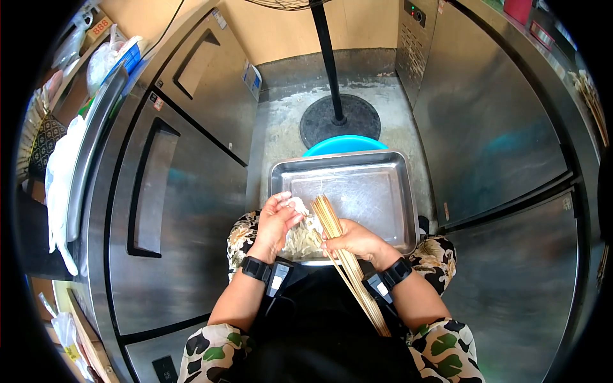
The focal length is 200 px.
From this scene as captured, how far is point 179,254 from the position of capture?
0.393 m

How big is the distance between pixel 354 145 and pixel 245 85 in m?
0.599

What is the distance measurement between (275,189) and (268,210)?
6.84 inches

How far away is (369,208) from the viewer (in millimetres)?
522

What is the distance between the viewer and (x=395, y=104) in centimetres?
101.8

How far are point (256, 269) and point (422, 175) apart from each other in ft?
2.828

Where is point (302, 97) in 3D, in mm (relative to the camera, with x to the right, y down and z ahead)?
(-73, -613, 1106)

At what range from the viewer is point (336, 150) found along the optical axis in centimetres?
56.9

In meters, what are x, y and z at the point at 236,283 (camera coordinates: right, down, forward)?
(-0.141, 0.159, 0.313)

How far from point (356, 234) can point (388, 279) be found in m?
0.103

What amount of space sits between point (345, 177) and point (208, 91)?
1.731 feet

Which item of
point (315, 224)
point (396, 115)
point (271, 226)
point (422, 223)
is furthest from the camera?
point (396, 115)

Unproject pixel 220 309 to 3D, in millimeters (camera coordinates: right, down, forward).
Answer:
(-167, 202, 278)

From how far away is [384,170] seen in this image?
53.5cm

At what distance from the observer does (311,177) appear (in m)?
0.573

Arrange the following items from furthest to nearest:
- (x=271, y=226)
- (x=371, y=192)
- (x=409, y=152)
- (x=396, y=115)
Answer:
1. (x=396, y=115)
2. (x=409, y=152)
3. (x=371, y=192)
4. (x=271, y=226)

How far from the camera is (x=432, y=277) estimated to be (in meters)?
0.314

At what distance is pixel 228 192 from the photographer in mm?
656

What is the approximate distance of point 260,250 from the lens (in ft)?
1.117

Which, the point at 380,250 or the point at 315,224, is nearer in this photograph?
the point at 380,250

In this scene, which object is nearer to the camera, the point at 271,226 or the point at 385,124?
the point at 271,226

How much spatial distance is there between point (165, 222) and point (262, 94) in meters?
1.031

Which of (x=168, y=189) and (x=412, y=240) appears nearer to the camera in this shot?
(x=168, y=189)
